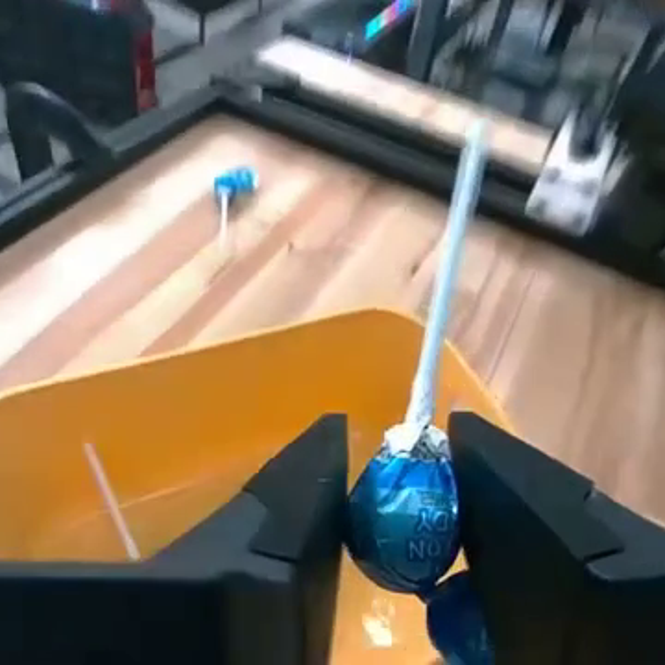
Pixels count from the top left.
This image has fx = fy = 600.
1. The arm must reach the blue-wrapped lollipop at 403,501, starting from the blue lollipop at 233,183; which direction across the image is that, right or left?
right
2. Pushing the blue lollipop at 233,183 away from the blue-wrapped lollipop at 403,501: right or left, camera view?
left
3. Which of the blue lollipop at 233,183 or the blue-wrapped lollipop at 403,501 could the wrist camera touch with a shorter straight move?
the blue-wrapped lollipop
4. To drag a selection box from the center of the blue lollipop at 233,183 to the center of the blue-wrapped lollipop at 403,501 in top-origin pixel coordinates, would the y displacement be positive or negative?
positive
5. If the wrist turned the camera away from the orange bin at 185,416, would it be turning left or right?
right
